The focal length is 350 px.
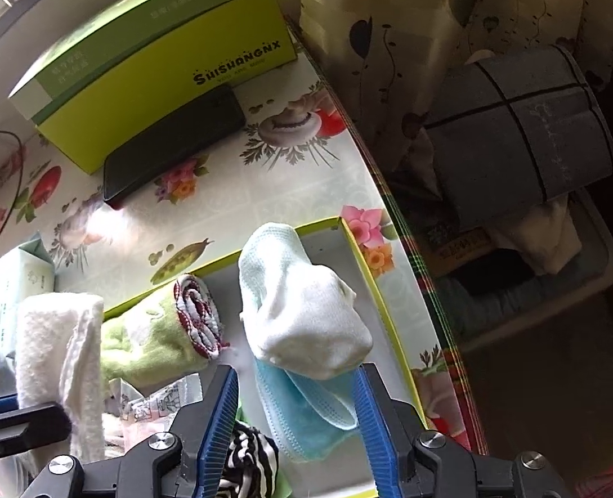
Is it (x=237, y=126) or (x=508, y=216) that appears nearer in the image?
(x=237, y=126)

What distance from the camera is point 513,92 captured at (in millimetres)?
409

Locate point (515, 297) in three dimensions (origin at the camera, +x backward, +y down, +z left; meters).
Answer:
(-0.472, 0.069, -0.331)

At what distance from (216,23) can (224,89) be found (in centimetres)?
7.4

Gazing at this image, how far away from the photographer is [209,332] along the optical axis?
19.5cm

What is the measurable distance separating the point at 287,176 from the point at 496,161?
32.7 centimetres

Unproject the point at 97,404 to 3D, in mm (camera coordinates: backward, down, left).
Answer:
(-119, 65, 91)

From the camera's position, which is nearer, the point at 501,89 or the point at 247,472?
the point at 247,472

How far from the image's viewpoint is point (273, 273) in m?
0.174

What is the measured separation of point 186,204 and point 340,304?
0.183 m

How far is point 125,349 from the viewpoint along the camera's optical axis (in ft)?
0.637

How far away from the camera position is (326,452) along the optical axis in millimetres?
162

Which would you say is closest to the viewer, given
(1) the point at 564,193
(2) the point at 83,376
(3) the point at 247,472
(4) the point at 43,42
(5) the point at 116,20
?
(2) the point at 83,376

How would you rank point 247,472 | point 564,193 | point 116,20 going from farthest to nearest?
point 564,193 → point 116,20 → point 247,472

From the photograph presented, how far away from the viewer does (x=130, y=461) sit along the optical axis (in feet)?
0.204

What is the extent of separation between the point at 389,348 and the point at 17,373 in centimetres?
19.6

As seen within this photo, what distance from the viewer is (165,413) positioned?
0.548 feet

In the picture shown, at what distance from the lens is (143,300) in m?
0.205

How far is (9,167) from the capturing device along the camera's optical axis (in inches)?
17.43

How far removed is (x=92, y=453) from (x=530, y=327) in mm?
596

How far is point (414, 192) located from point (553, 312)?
32.0 centimetres

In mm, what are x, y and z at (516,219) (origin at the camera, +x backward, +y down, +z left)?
(-445, -50, -310)

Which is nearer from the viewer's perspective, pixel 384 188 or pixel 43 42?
pixel 384 188
